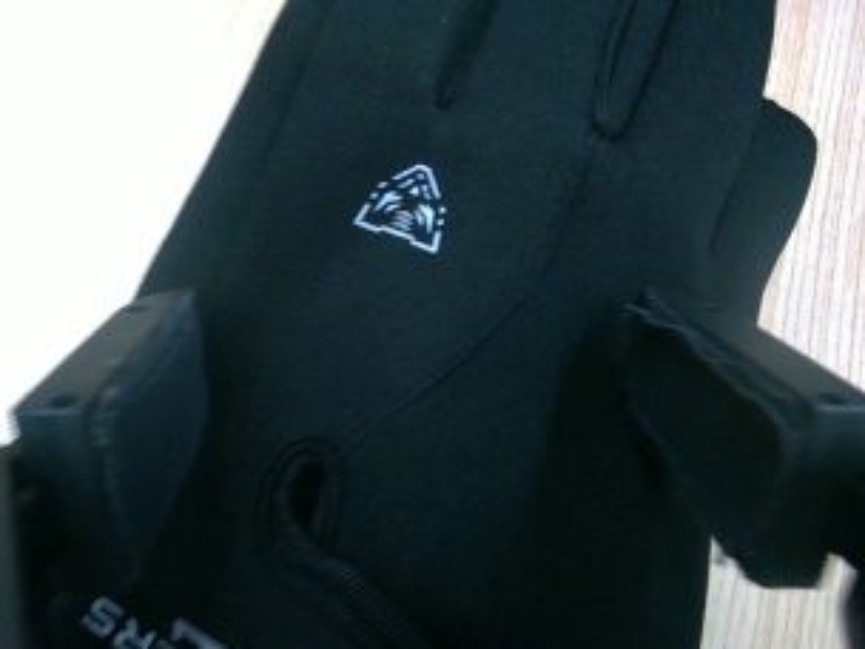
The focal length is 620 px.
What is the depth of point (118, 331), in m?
0.082
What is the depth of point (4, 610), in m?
0.049
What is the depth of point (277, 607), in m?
0.086
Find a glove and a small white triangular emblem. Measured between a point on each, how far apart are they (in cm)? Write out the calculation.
Glove: at (493, 163), depth ≈ 10.5 cm
Small white triangular emblem: at (402, 212), depth ≈ 10.3 cm
Offset in the image plane ≈ 1.8 cm
Depth offset = 10.5 − 10.3 = 0.2 cm
Straight-line distance = √(offset in the image plane² + depth offset²) = √(1.8² + 0.2²) = 1.8 cm
